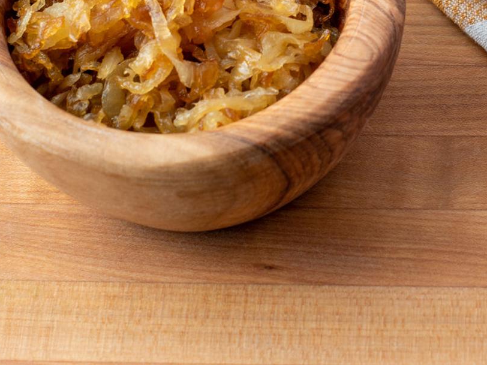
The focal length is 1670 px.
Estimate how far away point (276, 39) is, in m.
0.510
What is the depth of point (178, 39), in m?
0.511
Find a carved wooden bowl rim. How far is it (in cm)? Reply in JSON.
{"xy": [225, 141], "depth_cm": 46.2}
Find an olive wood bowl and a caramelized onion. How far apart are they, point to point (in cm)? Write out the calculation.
Olive wood bowl: at (223, 152), depth ≈ 46.0 cm
Caramelized onion: at (170, 29), depth ≈ 51.0 cm
Gap in the image plane ≈ 3.8 cm
Depth gap = 51.0 − 46.0 = 5.0 cm
Total distance = √(gap in the image plane² + depth gap²) = √(3.8² + 5.0²) = 6.3 cm
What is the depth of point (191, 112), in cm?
49.6
